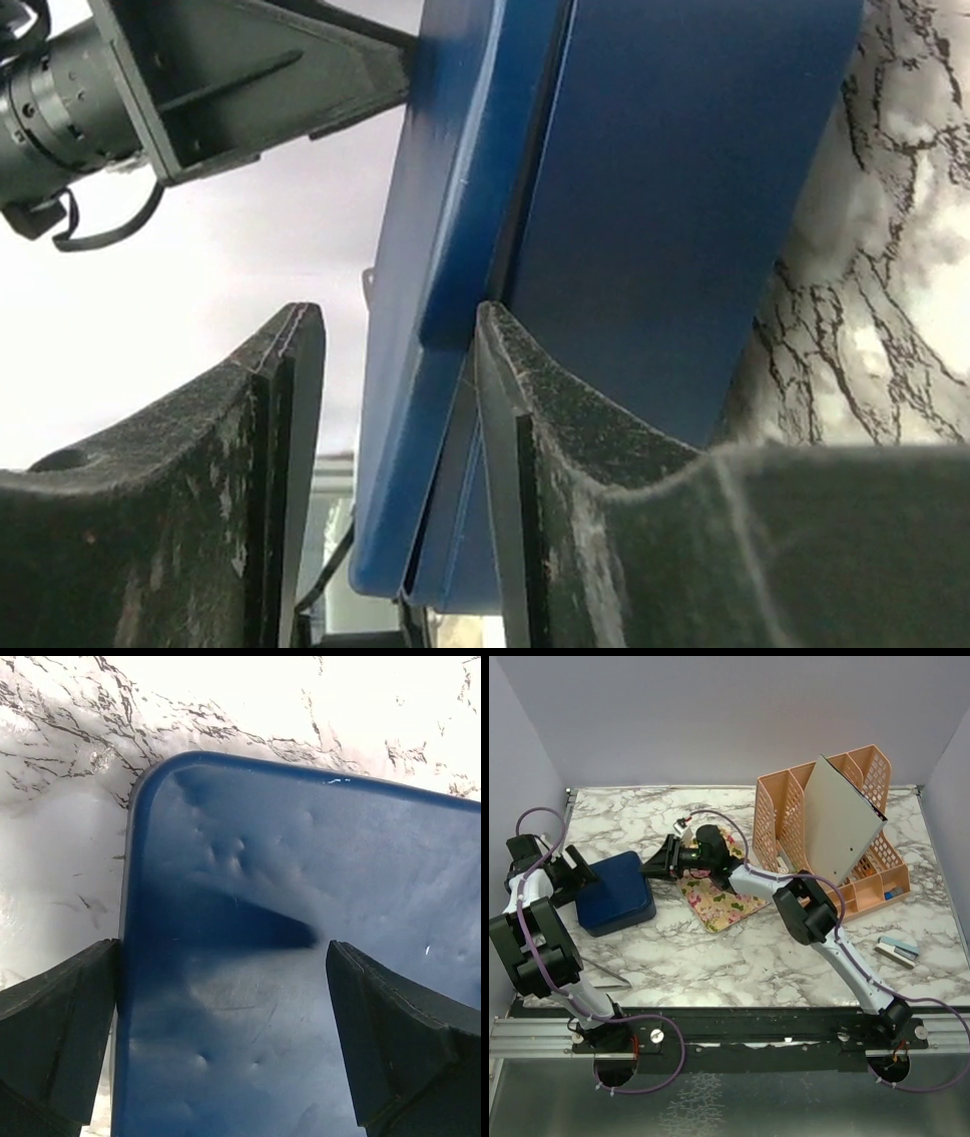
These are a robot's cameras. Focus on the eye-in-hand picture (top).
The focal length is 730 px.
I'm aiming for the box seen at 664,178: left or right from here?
right

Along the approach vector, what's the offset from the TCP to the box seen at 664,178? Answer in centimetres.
1.5

